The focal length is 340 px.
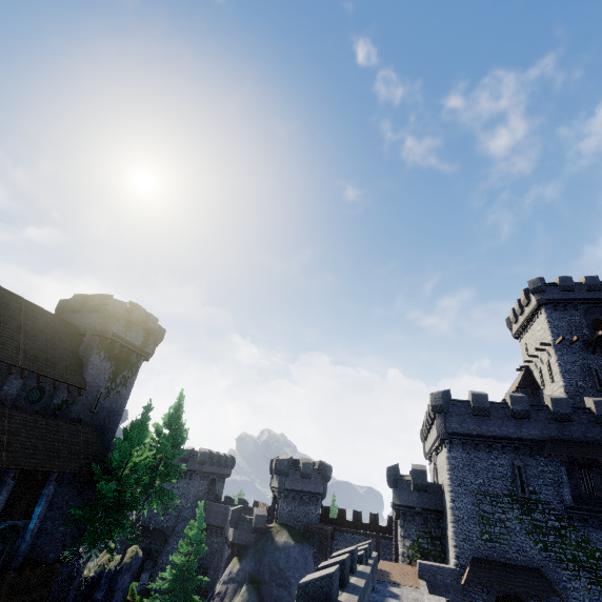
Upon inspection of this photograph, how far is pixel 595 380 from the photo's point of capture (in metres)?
32.6

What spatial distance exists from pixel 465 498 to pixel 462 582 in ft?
17.5

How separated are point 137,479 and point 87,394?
937cm

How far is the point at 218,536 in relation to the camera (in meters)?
48.2

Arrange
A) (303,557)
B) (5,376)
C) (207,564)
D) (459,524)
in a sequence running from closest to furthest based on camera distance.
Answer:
(5,376) < (459,524) < (303,557) < (207,564)

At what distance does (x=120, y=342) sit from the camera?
107 ft

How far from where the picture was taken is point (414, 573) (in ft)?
87.3

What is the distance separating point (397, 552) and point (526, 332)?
29710 mm

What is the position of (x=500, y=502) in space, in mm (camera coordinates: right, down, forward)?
(15435, 15559, 25920)

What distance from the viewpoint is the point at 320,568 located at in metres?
14.1

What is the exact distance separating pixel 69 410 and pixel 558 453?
1531 inches

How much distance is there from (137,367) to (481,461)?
33309mm

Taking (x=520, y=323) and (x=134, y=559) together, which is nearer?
(x=134, y=559)

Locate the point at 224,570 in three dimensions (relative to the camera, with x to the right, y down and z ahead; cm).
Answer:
(-828, 2944, 3743)

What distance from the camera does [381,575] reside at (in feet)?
80.6

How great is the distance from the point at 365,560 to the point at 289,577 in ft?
55.0

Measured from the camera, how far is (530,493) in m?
25.7

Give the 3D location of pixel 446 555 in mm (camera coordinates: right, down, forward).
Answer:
(12443, 21626, 28743)

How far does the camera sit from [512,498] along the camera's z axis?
84.9ft

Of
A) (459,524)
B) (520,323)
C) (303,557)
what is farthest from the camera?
(520,323)

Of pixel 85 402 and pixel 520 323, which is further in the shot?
pixel 520 323

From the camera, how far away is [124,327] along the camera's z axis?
108ft

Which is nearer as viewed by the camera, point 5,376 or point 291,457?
point 5,376
